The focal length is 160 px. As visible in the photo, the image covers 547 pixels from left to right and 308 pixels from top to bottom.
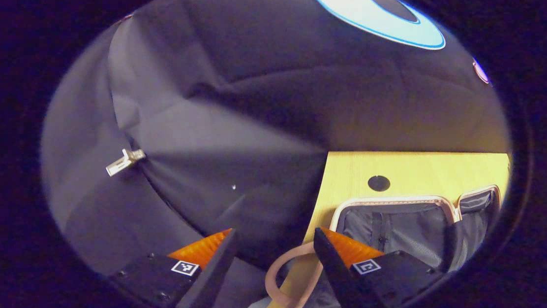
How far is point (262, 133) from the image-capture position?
1.161 ft

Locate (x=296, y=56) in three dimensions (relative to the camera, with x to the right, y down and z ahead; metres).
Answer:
(0.036, -0.176, 0.204)

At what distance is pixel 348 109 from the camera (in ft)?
0.888

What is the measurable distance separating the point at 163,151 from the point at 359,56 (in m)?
0.427

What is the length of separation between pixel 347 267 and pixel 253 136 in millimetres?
328

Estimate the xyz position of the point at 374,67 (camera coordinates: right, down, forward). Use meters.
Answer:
(0.161, -0.161, 0.177)

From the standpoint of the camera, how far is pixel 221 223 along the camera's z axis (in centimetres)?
38.6

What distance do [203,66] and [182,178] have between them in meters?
0.287

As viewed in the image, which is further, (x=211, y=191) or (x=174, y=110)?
(x=211, y=191)

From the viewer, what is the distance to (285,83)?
25.3 centimetres

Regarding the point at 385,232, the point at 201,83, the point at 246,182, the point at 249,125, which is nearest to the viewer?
the point at 385,232

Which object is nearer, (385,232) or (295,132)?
(385,232)

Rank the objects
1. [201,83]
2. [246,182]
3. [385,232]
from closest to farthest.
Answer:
1. [385,232]
2. [201,83]
3. [246,182]

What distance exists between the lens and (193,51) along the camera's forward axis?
8.25 inches

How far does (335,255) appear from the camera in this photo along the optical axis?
0.259ft

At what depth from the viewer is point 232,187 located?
39.7cm

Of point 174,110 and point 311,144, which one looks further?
point 311,144

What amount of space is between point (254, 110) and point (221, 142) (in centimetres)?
10.7

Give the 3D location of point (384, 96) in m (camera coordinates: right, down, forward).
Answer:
(0.200, -0.121, 0.216)

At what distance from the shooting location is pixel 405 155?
1.063 feet

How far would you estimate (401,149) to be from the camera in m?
0.317

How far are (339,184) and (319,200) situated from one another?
67 millimetres

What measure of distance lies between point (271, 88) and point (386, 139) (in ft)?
0.962
